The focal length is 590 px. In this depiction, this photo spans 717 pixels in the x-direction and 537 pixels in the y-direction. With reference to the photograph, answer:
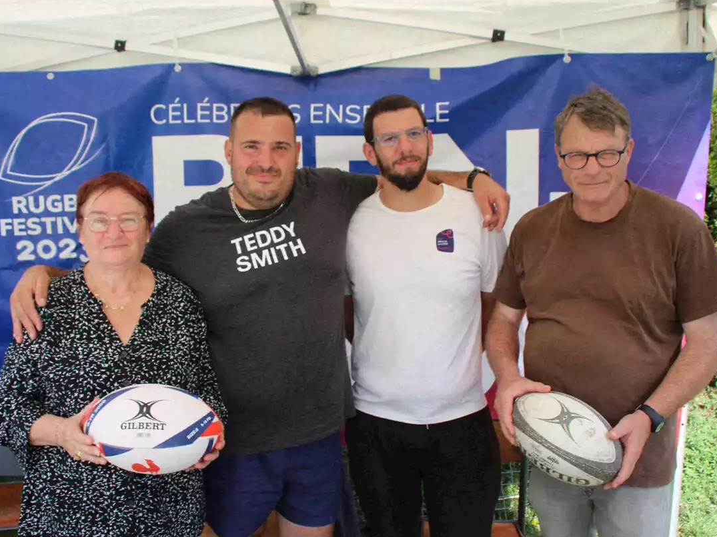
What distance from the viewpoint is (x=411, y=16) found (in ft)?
8.78

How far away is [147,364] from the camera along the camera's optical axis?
159 centimetres

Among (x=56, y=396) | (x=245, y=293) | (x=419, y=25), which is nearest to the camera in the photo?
(x=56, y=396)

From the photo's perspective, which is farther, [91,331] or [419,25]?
[419,25]

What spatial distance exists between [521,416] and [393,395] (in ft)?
1.45

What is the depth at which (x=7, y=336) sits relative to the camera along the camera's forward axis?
2853 mm

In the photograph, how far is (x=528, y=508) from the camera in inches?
132

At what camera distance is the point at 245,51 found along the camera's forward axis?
9.09ft

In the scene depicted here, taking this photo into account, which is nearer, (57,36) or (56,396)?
(56,396)

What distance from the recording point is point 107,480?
1558mm

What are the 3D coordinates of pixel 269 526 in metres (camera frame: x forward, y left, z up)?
(2.79, 0.42, -1.23)

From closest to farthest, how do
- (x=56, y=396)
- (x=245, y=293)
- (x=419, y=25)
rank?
(x=56, y=396), (x=245, y=293), (x=419, y=25)

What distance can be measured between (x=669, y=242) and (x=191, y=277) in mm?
1432

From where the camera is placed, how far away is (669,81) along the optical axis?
2751 millimetres

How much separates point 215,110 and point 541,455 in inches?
82.7

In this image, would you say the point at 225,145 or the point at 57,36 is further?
the point at 57,36

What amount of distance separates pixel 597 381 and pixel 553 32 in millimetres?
1769

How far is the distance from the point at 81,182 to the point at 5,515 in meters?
1.57

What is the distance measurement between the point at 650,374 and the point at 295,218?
3.88 feet

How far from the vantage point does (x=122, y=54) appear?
9.18ft

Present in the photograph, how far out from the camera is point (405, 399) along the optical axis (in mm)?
1979

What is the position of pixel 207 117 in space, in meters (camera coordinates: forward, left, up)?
(2.80, 0.73, 0.73)

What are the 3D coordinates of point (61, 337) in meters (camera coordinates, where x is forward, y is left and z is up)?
(1.57, 0.81, -0.19)
